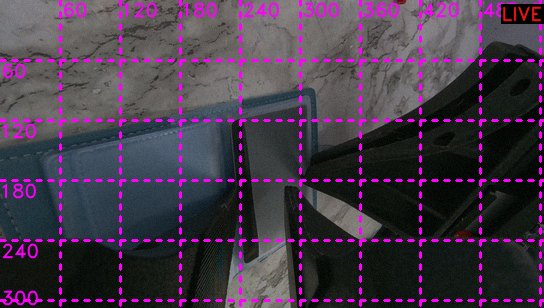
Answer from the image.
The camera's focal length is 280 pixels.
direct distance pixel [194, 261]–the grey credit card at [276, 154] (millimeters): 105
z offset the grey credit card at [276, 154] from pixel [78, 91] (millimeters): 68
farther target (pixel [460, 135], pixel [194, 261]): pixel [460, 135]
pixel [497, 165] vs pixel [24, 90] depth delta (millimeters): 34
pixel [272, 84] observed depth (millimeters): 158
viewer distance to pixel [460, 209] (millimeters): 137
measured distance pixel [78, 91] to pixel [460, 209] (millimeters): 174
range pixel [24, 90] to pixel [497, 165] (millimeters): 182
